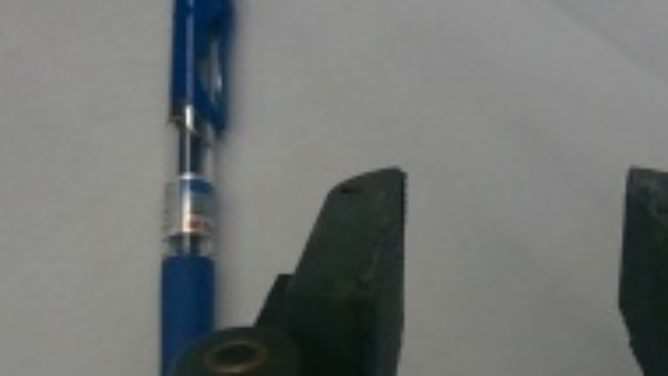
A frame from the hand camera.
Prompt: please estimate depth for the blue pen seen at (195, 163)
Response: 19.5cm

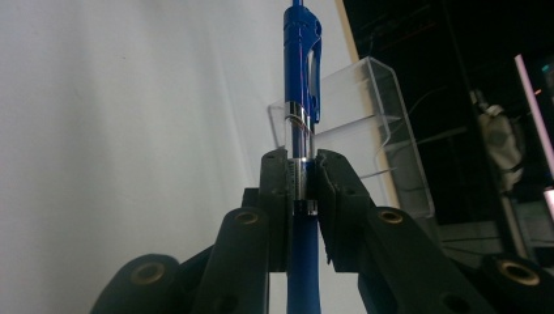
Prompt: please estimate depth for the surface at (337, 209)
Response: 7.4cm

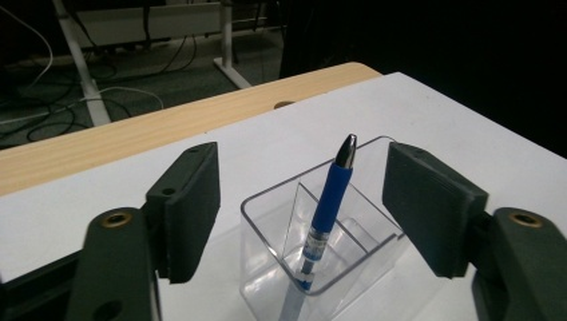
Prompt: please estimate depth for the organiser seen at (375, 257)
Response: 15.0cm

